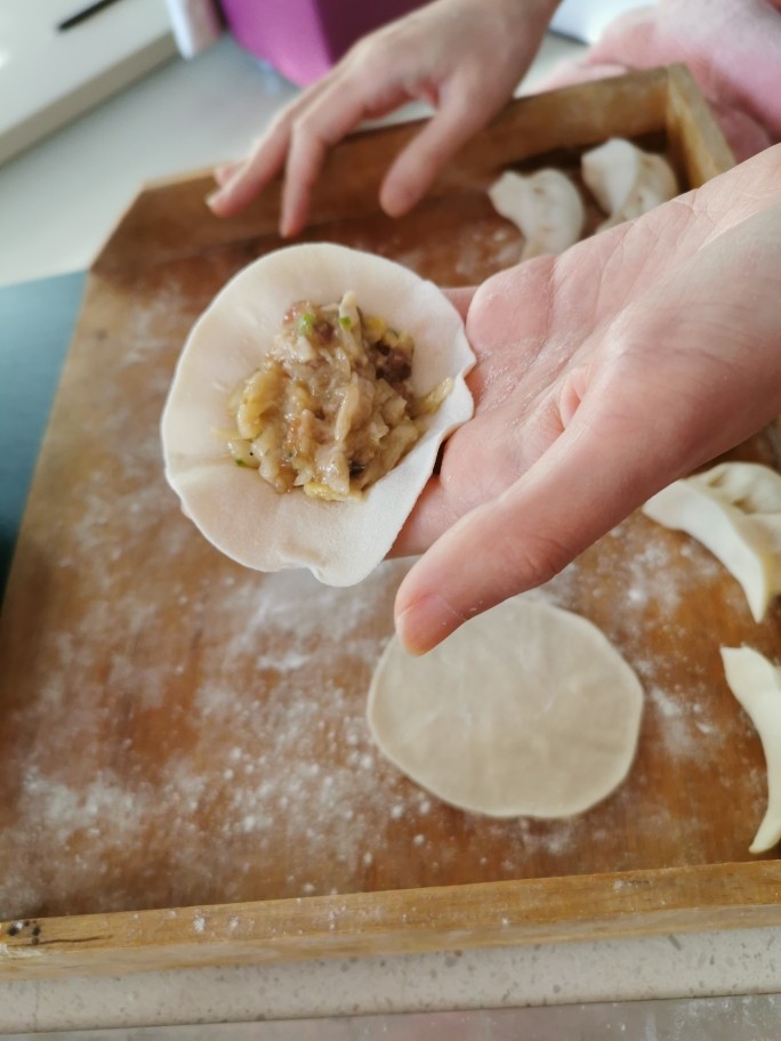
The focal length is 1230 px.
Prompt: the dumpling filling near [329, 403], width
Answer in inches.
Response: Roughly 1.9 inches.

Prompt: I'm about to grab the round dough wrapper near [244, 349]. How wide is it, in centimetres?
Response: Roughly 7.8 centimetres.

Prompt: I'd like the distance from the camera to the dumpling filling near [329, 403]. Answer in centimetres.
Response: Roughly 33.6 centimetres.

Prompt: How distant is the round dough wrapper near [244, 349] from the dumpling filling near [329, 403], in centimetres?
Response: Roughly 4.6 centimetres.

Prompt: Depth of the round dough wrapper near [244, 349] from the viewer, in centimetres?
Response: Roughly 36.8 centimetres.

